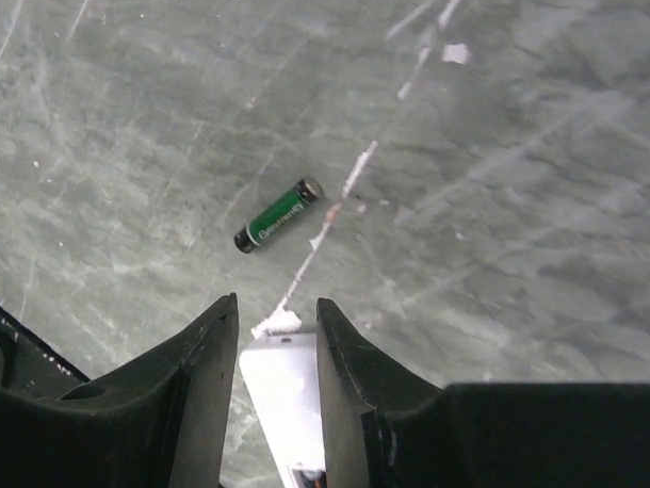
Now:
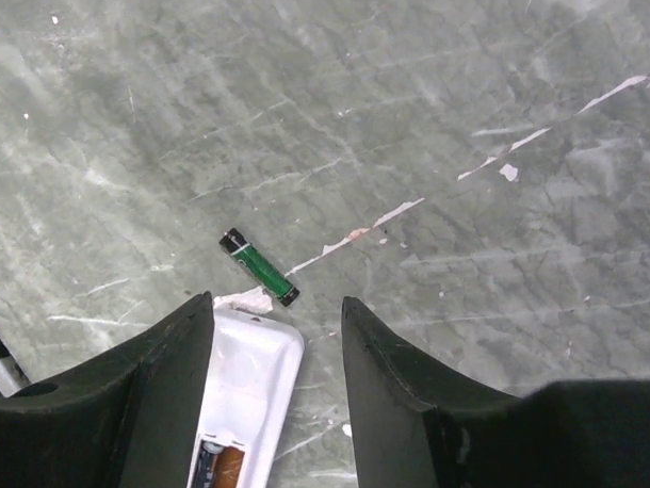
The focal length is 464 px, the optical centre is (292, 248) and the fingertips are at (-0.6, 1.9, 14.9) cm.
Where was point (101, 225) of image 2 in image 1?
[144, 303]
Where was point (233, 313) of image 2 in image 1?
[265, 341]
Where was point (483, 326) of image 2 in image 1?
[535, 251]
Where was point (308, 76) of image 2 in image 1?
[204, 89]
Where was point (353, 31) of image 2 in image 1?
[213, 20]
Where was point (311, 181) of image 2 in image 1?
[263, 185]
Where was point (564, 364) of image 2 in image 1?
out of view
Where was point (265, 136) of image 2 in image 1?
[205, 166]
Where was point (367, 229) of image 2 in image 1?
[339, 204]
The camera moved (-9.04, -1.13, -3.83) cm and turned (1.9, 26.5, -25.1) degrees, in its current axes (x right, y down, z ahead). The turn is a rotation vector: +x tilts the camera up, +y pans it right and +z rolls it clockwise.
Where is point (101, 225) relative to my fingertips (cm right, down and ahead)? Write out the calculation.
Match in image 1: (144, 303)
Lens distortion: small
With the camera's turn undone = (144, 303) rotated by (-1.9, -26.5, 25.1) degrees = (-170, 191)
Parallax in x = -170 − 101 = -271 px
Pixels from centre = -170 − 292 = -462 px
Depth = (focal length × move right − pixels from centre × move ahead) / parallax = (464 × (-9.04) − (-462) × (-3.83)) / (-271) = (-4194.56 − 1769.46) / (-271) = -5964.02 / (-271) = 22.0 cm
Right of the camera = (x − centre x) × depth / focal length = (101 − 292) × 22.0 / 464 = -9.1 cm
Down from the camera = (y − centre y) × depth / focal length = (225 − 248) × 22.0 / 464 = -1.1 cm
From the fingertips = (right, down, depth) − fingertips = (-9.1, -1.1, 22.0) − (-0.6, 1.9, 14.9) = (-8.5, -3.0, 7.1) cm
Between the fingers? no
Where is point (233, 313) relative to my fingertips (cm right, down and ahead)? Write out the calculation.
Match in image 1: (265, 341)
Lens distortion: small
With the camera's turn undone = (265, 341) rotated by (-1.9, -26.5, 25.1) degrees = (-19, 298)
Parallax in x = -19 − 233 = -252 px
Pixels from centre = -19 − 292 = -311 px
Depth = (focal length × move right − pixels from centre × move ahead) / parallax = (464 × (-9.04) − (-311) × (-3.83)) / (-252) = (-4194.56 − 1191.13) / (-252) = -5385.69 / (-252) = 21.4 cm
Right of the camera = (x − centre x) × depth / focal length = (233 − 292) × 21.4 / 464 = -2.7 cm
Down from the camera = (y − centre y) × depth / focal length = (313 − 248) × 21.4 / 464 = 3.0 cm
From the fingertips = (right, down, depth) − fingertips = (-2.7, 3.0, 21.4) − (-0.6, 1.9, 14.9) = (-2.1, 1.1, 6.5) cm
Between the fingers? no
